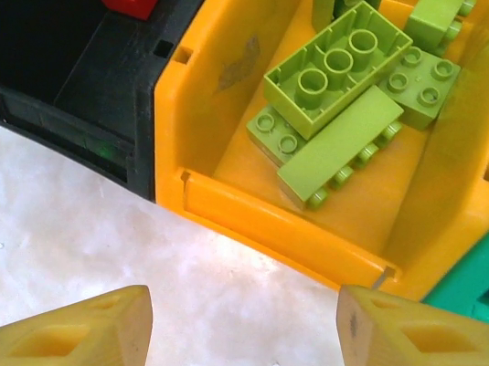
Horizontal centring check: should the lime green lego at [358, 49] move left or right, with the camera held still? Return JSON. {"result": "left"}
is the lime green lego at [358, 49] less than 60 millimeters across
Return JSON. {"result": true}
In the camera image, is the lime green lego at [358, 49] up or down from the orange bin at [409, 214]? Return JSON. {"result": "up"}
